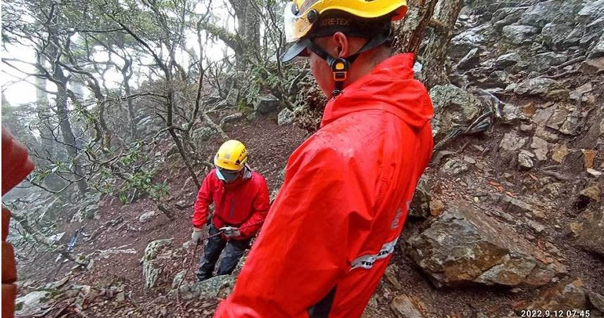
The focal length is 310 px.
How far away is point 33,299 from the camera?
13.4ft

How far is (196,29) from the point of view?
775 cm

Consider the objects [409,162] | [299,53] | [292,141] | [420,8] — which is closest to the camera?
[409,162]

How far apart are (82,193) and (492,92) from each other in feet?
45.4

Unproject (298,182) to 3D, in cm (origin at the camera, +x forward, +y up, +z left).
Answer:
(114, -9, 1)

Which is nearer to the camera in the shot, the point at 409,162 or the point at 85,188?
the point at 409,162

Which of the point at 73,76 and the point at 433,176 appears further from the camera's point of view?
the point at 73,76

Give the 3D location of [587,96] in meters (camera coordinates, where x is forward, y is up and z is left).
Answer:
(4.86, 0.97, -4.47)

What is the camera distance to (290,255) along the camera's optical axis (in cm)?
114

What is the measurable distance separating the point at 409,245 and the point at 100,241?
839 centimetres

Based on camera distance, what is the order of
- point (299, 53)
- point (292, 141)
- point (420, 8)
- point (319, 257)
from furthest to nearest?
point (292, 141), point (420, 8), point (299, 53), point (319, 257)

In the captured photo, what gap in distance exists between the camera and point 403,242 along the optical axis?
11.8ft

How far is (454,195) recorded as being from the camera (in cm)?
417

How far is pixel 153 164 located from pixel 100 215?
2.50 metres

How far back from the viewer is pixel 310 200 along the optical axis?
1.11 metres

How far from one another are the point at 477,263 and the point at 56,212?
46.8 feet

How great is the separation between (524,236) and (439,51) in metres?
3.15

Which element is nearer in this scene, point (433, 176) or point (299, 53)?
point (299, 53)

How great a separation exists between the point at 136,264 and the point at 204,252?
245 cm

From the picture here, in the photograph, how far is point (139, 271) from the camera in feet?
19.7

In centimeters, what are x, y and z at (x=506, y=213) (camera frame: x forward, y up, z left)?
(402, -71, -265)

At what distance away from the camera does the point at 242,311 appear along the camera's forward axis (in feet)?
3.93

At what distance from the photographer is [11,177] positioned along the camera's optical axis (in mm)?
967
